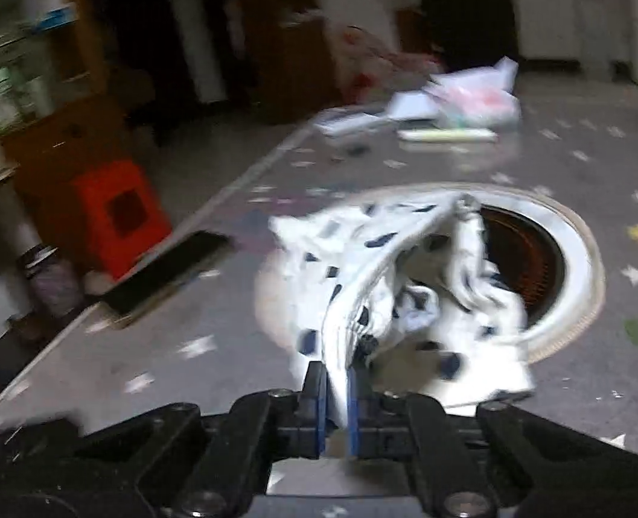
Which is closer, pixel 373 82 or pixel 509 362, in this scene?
pixel 509 362

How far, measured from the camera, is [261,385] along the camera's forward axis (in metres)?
0.307

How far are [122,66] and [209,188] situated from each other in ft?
7.633

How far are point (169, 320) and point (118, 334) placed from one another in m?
0.056

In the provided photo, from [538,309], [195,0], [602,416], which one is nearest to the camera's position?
[602,416]

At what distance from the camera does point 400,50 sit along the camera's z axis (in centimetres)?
384.0

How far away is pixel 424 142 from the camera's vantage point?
0.659m

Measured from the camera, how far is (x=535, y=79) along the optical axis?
3574 mm

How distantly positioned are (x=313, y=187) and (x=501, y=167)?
0.250 metres

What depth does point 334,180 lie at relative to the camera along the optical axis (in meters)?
0.598

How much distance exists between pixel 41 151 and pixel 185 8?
3.401 metres

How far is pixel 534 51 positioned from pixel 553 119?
13.495ft

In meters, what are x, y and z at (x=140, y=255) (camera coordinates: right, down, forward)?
(-0.796, -0.015, 1.898)

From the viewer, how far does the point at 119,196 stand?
1.799 meters

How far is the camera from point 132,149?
2.211 metres

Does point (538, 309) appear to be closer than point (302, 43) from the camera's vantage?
Yes

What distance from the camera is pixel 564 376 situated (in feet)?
0.819

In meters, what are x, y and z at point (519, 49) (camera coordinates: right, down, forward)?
(2.031, -2.163, 3.903)

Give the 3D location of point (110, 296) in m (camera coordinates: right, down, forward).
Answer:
(-0.227, 0.041, 0.449)

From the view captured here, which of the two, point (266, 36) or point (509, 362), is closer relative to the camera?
point (509, 362)

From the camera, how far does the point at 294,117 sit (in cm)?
368.8

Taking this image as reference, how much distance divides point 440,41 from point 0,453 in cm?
491.9

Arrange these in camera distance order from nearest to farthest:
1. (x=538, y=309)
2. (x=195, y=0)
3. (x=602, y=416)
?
(x=602, y=416)
(x=538, y=309)
(x=195, y=0)
